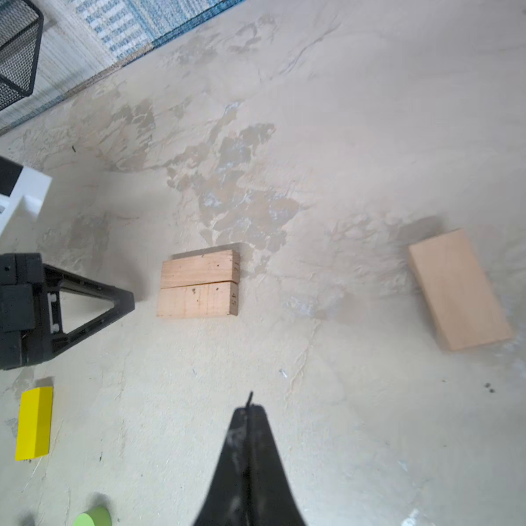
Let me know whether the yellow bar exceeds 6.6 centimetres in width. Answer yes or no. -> No
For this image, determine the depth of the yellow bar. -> 30.2 centimetres
